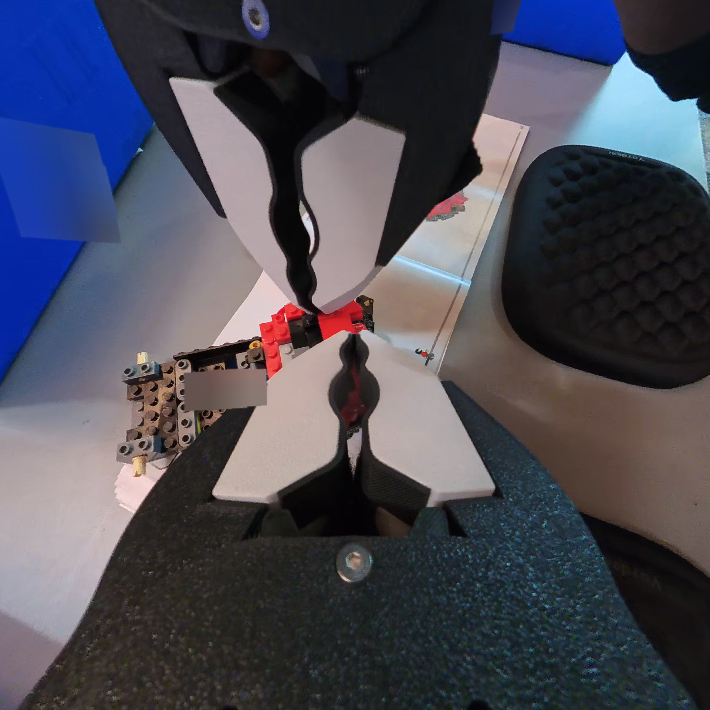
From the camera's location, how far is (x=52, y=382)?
17.0 centimetres

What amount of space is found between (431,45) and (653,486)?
0.684 feet

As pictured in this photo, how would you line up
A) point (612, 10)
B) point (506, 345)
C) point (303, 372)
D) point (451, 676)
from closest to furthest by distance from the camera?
point (451, 676)
point (303, 372)
point (506, 345)
point (612, 10)

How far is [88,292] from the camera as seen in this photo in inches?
7.59

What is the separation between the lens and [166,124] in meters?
0.08

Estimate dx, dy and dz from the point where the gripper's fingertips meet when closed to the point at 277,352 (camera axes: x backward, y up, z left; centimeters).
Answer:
(-1.7, -0.8, 4.1)

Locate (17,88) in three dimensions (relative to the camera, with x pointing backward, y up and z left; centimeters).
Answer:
(-15.0, 13.5, 17.0)

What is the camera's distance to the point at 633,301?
0.559 feet

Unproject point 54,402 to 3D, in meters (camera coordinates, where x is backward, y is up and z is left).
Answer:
(-0.165, -0.026, 0.167)

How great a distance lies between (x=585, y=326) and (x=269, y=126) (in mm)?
180

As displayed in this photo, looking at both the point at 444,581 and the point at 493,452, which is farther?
the point at 493,452

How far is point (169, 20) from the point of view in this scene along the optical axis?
0.06 metres

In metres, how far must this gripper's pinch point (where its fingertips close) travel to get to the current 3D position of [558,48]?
0.39

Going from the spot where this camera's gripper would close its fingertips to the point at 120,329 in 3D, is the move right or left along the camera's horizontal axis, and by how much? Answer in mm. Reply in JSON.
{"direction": "left", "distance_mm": 144}

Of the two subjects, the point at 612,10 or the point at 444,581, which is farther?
the point at 612,10

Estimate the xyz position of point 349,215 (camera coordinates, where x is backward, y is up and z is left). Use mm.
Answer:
(-87, 41, 2)

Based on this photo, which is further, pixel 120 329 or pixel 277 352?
pixel 120 329

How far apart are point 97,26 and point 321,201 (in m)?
0.24

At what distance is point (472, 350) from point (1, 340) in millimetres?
266

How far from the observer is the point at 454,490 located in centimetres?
6.4

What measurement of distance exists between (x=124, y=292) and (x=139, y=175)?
0.363 feet

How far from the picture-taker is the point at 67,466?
15.3 cm

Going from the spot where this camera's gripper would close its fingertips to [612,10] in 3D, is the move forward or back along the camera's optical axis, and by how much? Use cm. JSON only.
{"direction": "forward", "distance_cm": 11.7}

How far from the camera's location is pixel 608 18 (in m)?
0.27

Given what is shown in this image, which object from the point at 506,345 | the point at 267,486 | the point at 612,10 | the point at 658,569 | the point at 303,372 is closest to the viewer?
the point at 267,486

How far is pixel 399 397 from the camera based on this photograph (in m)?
0.09

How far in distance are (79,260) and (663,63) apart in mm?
337
